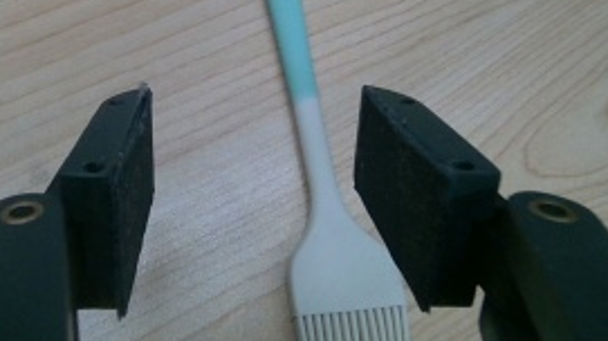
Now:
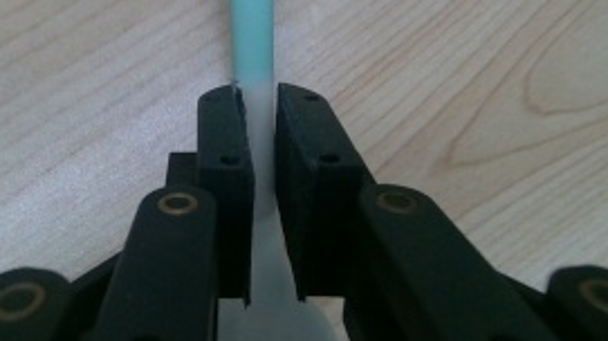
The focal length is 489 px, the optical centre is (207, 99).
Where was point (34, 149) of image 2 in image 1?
hidden
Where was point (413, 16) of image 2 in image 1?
[433, 92]
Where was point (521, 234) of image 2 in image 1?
hidden
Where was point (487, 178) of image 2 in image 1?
hidden
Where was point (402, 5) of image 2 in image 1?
[424, 83]
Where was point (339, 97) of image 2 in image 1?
hidden
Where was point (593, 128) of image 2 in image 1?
[583, 192]
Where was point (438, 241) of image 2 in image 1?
on the gripper
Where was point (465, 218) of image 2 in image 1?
hidden
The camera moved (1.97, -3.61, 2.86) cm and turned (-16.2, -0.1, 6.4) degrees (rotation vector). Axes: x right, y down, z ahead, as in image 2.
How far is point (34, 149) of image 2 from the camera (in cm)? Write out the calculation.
Match in image 1: hidden, so can't triangulate
Depth ~ 12.8 cm
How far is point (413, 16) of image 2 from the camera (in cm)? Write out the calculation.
Match in image 1: (433, 92)
Lens distortion: small
With the camera's turn undone = (433, 92) rotated by (16.2, 0.1, -6.4) degrees = (436, -78)
Shift in y = -78 - 16 = -94 px
Pixels from centre = -78 - 99 = -177 px
Depth = (focal length * move down - pixels from centre * move ahead) / shift = (489 * (-3.61) - (-177) * 2.86) / (-94) = (-1765.29 - (-506.22)) / (-94) = -1259.07 / (-94) = 13.4 cm
